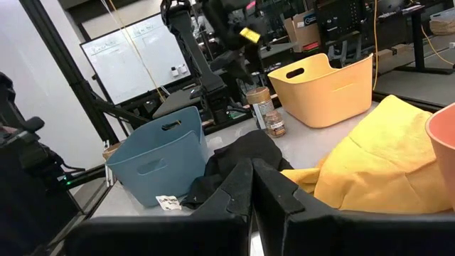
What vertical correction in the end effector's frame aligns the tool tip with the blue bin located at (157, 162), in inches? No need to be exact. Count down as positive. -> 7
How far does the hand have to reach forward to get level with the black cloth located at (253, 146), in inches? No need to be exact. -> 12
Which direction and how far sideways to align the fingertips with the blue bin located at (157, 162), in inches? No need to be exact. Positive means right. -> -6
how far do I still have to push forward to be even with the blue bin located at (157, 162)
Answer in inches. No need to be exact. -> 13
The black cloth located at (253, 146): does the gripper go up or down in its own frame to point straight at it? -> down
